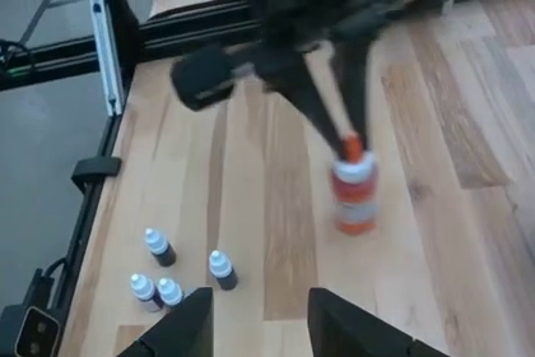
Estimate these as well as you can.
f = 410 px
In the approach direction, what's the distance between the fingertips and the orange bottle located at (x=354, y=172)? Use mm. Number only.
187
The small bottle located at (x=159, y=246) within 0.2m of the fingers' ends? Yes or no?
no
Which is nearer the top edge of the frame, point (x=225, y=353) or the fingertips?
the fingertips
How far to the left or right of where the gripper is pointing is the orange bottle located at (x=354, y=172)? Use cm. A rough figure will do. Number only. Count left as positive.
-8
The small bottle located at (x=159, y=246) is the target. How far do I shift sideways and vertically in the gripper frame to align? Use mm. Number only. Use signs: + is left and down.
66, 86
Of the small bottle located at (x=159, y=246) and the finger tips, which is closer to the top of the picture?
the small bottle located at (x=159, y=246)
